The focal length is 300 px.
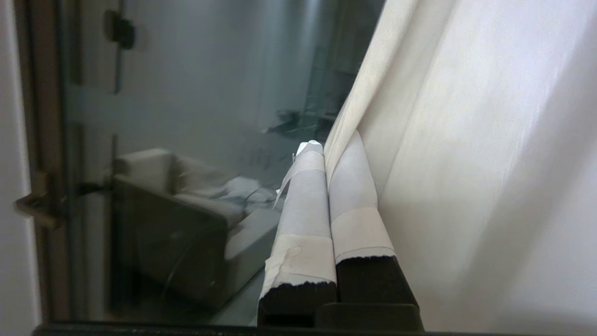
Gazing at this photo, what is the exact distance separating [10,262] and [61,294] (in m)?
0.134

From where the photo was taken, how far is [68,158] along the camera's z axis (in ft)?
1.943

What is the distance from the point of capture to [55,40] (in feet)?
1.736

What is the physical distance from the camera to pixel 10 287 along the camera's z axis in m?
0.653

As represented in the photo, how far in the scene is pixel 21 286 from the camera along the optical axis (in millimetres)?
672

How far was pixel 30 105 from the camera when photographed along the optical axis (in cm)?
57.9

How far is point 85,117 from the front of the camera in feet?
1.956

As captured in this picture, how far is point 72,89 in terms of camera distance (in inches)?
22.35

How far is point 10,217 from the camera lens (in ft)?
2.027

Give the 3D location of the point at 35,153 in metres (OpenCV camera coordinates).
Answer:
(-0.547, -0.032, 0.607)

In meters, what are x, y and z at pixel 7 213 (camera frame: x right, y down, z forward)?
(-0.608, 0.091, 0.611)

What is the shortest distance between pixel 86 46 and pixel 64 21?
0.052 meters

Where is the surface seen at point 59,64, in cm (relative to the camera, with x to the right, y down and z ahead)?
(-44.2, -19.1, 54.1)

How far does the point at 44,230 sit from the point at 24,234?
0.110 ft

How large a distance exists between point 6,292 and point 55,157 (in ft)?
1.102

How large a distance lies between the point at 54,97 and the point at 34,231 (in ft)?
1.067

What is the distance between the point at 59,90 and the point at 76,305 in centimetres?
50.8

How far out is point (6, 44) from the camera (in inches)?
21.49
